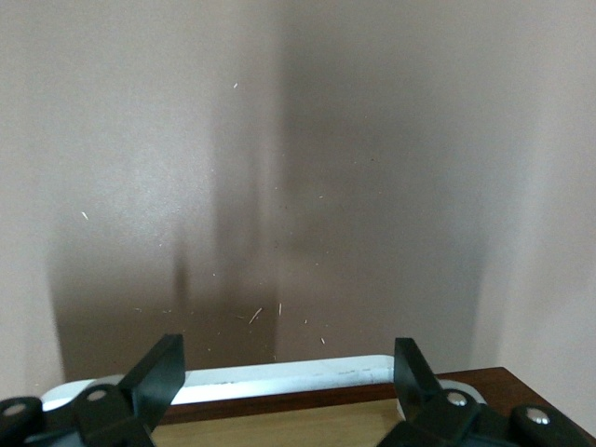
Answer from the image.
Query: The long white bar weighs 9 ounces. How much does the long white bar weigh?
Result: The long white bar weighs 9 ounces.
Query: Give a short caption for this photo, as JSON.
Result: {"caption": "A robot gripper near a wooden edge, facing a shiny greyish surface"}
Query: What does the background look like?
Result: It is a plain, slightly shiny grey-beige surface with dark blurry patches and small light specks.
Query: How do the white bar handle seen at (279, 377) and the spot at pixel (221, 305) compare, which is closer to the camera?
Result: The white bar handle seen at (279, 377)
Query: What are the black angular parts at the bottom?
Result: They are the fingers of the gripper.
